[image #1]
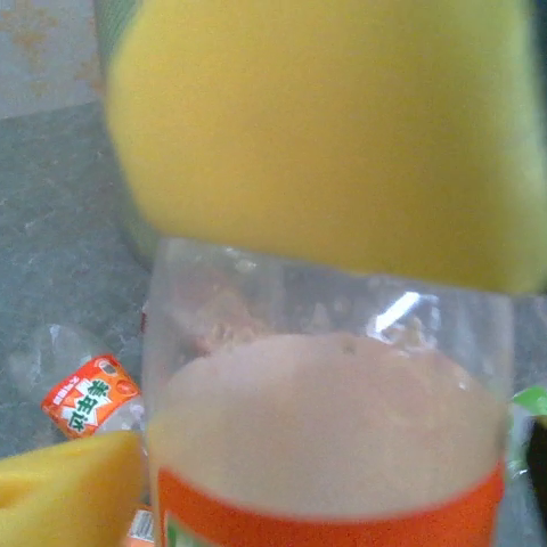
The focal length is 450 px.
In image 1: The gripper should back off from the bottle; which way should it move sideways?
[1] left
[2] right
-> [2] right
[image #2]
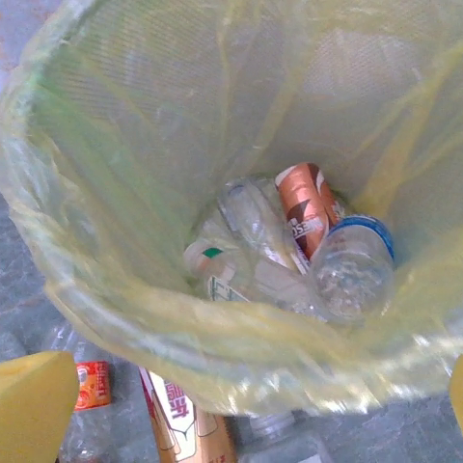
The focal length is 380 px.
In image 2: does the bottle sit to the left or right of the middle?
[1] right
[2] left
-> [1] right
